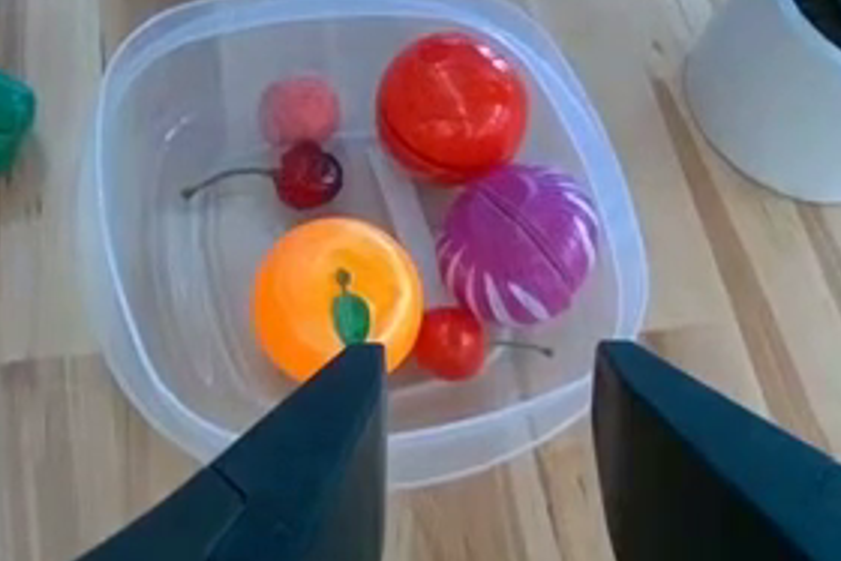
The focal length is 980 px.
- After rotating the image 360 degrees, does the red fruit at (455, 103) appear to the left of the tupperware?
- no
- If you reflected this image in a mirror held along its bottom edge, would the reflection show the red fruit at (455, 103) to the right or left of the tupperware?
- right
